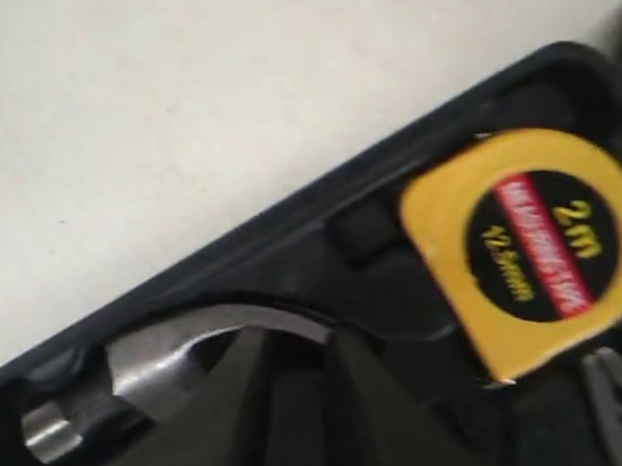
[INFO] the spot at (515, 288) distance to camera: 7.4 inches
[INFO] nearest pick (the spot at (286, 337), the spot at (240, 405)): the spot at (240, 405)
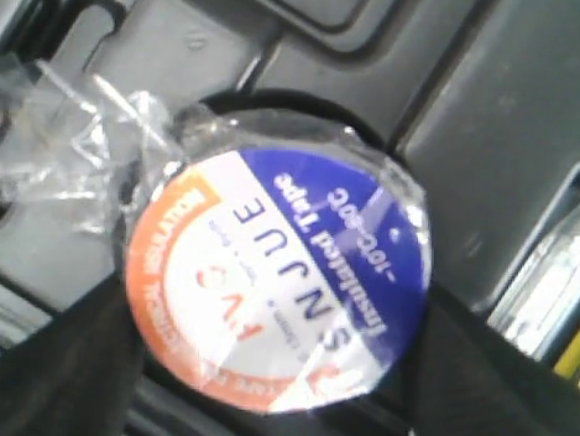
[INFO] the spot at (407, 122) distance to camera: 5.2 inches
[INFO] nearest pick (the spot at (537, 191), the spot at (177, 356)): the spot at (177, 356)
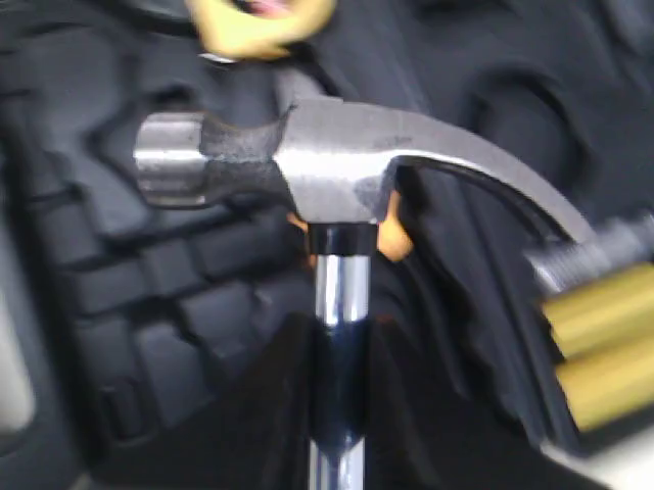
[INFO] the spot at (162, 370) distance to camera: 7.6 inches
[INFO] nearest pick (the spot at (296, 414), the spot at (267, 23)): the spot at (296, 414)
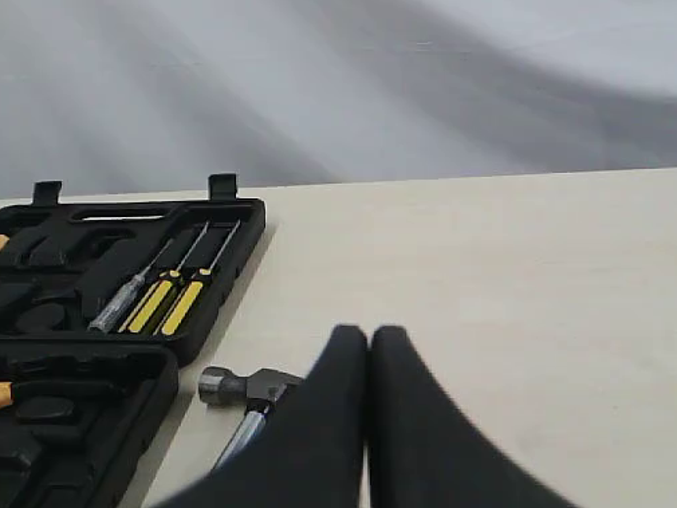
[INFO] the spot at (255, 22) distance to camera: 32.1 inches
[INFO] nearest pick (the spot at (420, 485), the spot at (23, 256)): the spot at (420, 485)
